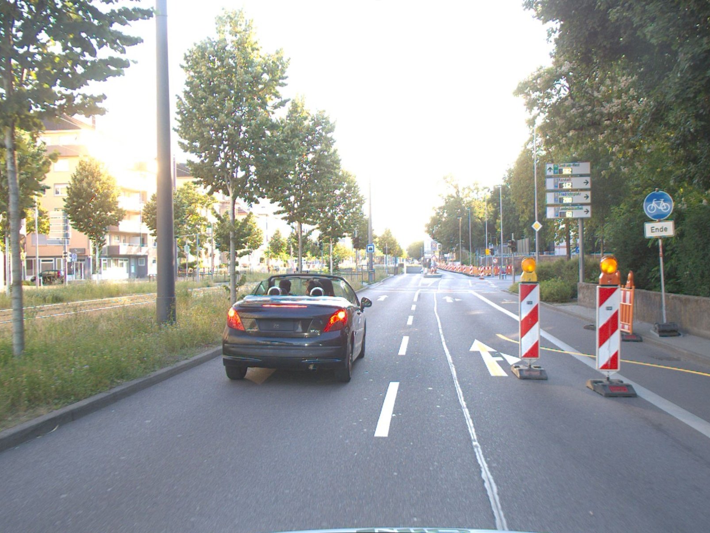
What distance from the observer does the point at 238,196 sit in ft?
59.6

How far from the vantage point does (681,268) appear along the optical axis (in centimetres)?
1911

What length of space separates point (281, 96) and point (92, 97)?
10.8 metres

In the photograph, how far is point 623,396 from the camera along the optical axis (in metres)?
8.64

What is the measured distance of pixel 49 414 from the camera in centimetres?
670

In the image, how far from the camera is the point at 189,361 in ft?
33.9

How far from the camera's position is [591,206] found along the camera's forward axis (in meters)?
32.2

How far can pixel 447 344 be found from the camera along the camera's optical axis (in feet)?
45.5

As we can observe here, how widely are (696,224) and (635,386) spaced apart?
1010 cm

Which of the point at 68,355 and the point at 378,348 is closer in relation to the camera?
the point at 68,355

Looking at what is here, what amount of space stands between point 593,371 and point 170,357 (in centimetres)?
626

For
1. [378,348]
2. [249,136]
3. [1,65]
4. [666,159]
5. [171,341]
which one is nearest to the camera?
[1,65]

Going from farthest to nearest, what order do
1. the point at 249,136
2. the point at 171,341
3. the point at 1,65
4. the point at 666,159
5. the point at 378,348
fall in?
the point at 249,136 → the point at 666,159 → the point at 378,348 → the point at 171,341 → the point at 1,65

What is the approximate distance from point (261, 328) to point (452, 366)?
342 cm

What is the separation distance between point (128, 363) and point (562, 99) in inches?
737

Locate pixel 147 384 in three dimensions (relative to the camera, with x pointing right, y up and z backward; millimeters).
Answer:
(-2525, -1371, -8791)

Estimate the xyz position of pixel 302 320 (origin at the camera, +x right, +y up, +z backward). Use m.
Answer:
(-0.63, -0.63, -8.78)

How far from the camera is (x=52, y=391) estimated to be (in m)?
7.52

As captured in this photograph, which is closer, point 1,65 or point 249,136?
point 1,65

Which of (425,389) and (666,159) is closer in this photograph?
(425,389)

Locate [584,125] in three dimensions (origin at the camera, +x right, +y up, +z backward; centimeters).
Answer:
(750, 440, -2318)

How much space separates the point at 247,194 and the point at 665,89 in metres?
10.7

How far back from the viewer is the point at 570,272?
30894mm
